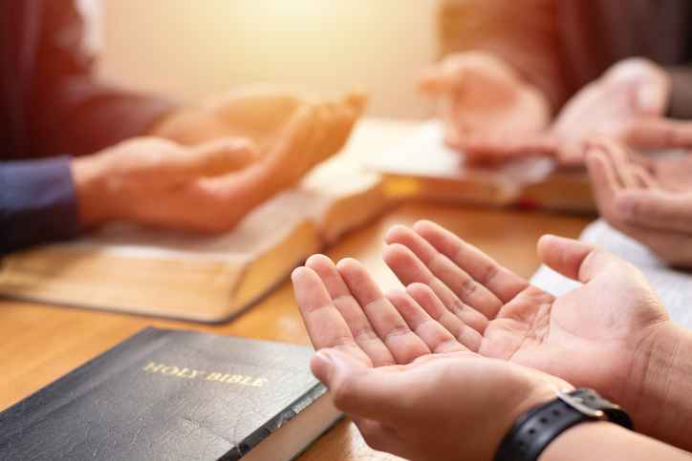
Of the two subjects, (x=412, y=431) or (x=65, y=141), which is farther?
(x=65, y=141)

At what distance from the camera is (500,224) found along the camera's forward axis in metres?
1.13

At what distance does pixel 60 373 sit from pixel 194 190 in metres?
0.30

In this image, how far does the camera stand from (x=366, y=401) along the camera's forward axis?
467 millimetres

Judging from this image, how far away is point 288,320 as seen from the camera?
0.83 metres

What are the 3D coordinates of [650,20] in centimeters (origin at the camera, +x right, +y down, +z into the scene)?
(55, -38, 139)

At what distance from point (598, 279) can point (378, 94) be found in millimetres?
1305

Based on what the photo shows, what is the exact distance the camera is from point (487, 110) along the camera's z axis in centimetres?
135

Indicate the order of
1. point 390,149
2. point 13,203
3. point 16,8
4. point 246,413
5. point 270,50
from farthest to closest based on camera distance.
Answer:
1. point 270,50
2. point 390,149
3. point 16,8
4. point 13,203
5. point 246,413

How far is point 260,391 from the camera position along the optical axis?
0.60m

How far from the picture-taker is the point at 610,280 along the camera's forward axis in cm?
61

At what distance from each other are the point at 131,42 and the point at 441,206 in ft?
4.04

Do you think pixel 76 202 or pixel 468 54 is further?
pixel 468 54

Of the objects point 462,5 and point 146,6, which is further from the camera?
point 146,6

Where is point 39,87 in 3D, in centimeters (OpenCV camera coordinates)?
(-48, -22, 120)

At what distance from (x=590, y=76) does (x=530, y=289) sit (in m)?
0.90

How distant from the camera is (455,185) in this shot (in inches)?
48.1

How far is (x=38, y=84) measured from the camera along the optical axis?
3.92 feet

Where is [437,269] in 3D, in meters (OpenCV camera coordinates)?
(0.08, 0.03, 0.68)

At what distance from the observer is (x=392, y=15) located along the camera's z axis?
1777 mm

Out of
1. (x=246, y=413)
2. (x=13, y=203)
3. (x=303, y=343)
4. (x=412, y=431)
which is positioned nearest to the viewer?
(x=412, y=431)

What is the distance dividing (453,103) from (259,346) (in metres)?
0.77

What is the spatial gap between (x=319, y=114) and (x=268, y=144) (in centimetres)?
12
